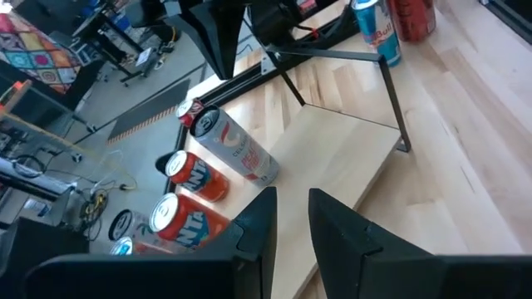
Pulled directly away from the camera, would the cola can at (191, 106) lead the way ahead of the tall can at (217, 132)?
yes

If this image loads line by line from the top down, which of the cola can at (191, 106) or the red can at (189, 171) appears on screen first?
the cola can

